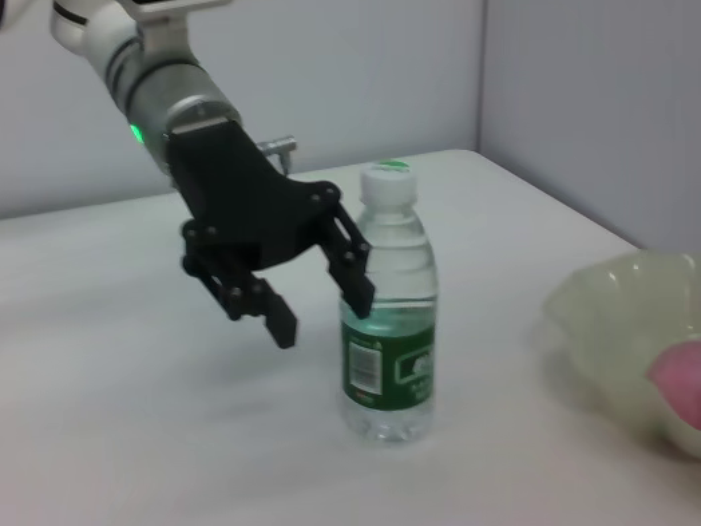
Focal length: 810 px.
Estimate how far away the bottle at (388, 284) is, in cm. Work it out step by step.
Actual span ~ 17.6 cm
Edges: (388, 161), (388, 442)
Apparent span = 442 - 161 = 281 px
Depth = focal length * actual span / apparent span = 810 * 17.6 / 281 = 50.7 cm
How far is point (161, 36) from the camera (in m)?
0.465
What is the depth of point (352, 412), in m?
0.512
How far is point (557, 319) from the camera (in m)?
0.578
